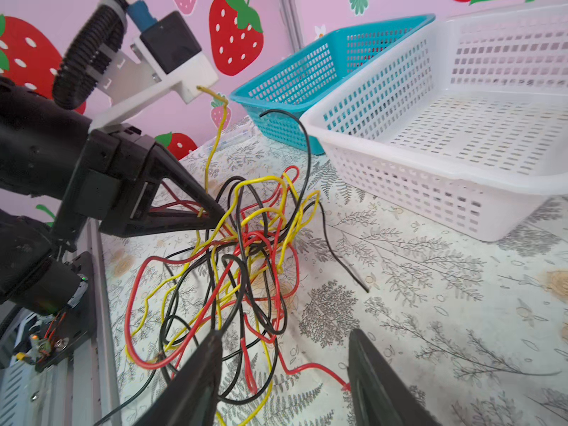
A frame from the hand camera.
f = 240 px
how far left right up down to get on the white basket @ (482, 120)
[1] 292 mm left; 37 mm down
[2] 292 mm right; 37 mm up
[3] 292 mm left; 37 mm up
[4] 292 mm right; 37 mm down
2
tcp to the white basket @ (482, 120) along the approach axis, how far
[1] 476 mm
[2] 299 mm
[3] 188 mm
[4] 758 mm
2
